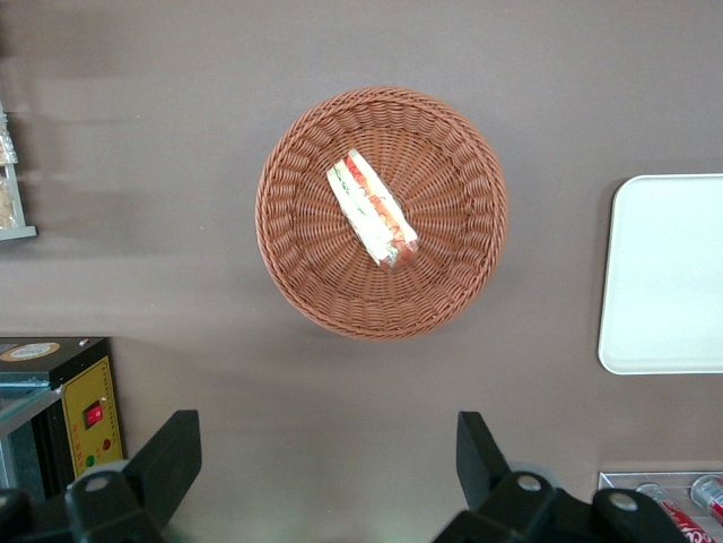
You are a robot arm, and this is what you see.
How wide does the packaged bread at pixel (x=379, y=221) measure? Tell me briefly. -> I'd estimate 54 mm.
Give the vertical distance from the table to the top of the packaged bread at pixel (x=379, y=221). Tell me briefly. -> Its top is 131 mm up.
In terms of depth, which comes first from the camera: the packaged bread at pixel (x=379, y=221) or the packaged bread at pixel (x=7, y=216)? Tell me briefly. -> The packaged bread at pixel (x=379, y=221) sits closer.
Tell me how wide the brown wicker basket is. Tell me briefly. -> 288 mm
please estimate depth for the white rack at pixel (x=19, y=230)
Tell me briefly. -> 547 mm or so.
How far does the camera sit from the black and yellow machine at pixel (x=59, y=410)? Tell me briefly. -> Maybe 494 mm.
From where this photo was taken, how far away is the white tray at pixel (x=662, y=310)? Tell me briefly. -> The depth is 583 mm.
